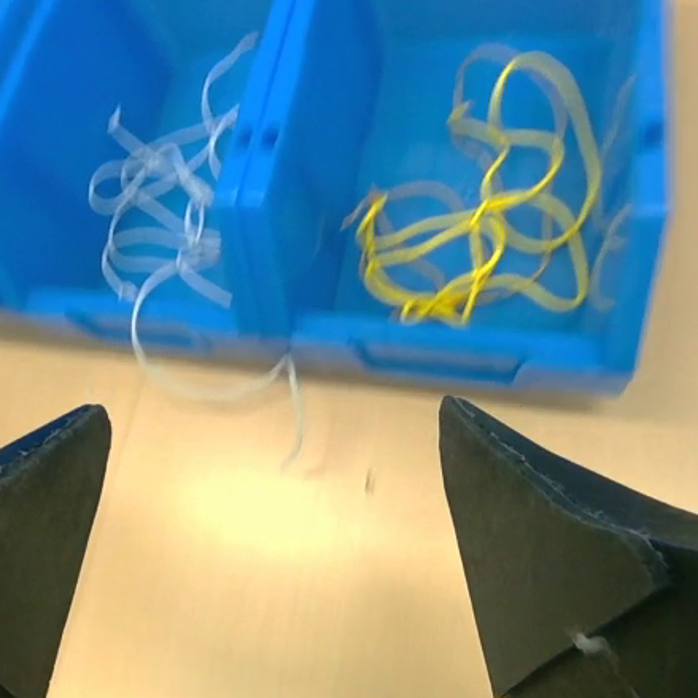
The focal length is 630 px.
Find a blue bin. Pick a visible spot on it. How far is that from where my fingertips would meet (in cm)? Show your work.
Where the fingertips would meet: at (272, 416), depth ≈ 14.9 cm
Blue bin: at (383, 27), depth ≈ 36.3 cm
Ahead = object depth − fingertip depth = 36.3 − 14.9 = 21.4 cm
Right of the fingertips ≈ 5.7 cm
Down from the fingertips ≈ -19.8 cm
Distance = √(ahead² + right² + down²) = √(21.4² + 5.7² + (-19.8)²) = 29.7 cm
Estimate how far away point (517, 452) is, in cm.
10.7
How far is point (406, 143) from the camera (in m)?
0.370
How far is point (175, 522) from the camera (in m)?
0.325
